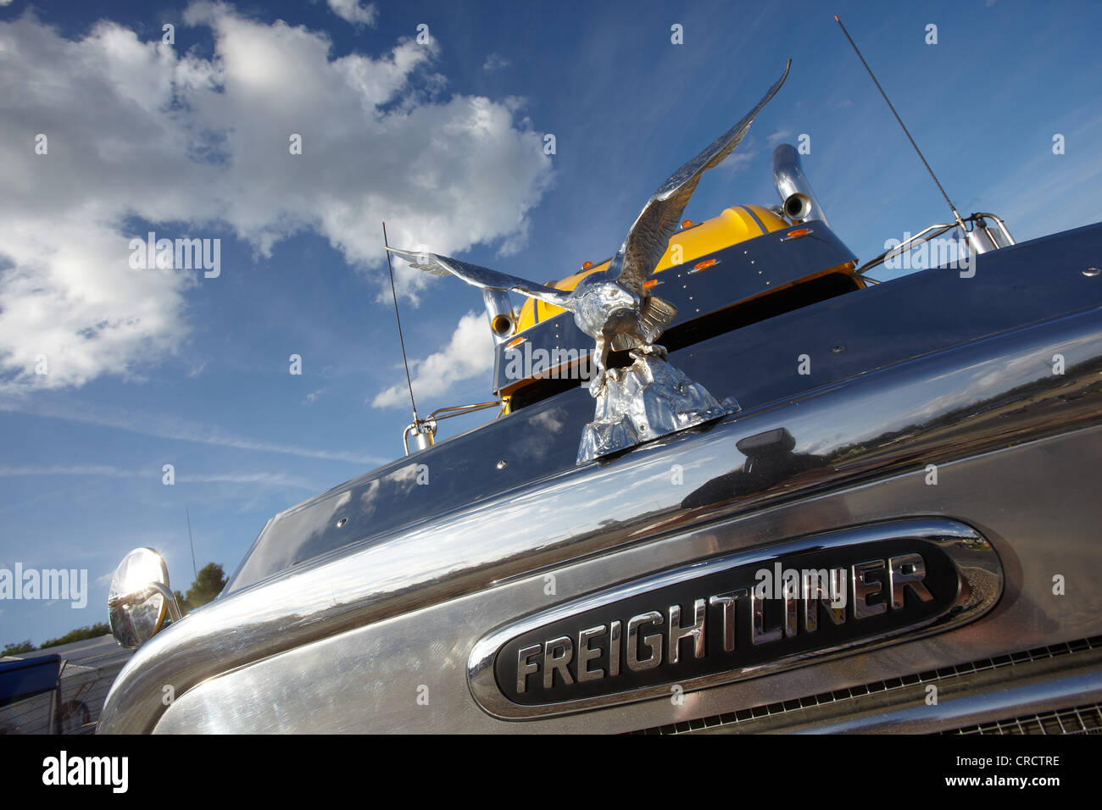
The estimated width of the chrome mirror housing is 0.20 meters.
The distance from the camera to the chrome mirror housing is 1.34 meters.
